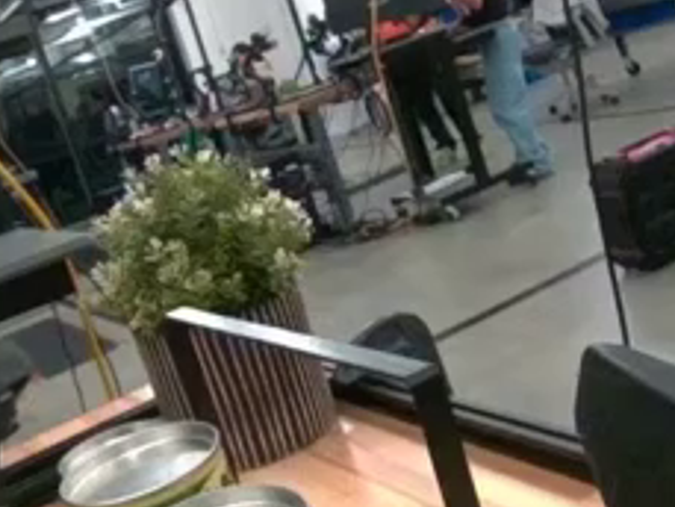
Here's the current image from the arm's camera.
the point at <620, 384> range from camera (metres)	0.10
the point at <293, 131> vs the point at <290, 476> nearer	point at <290, 476>
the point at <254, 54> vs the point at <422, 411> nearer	point at <422, 411>
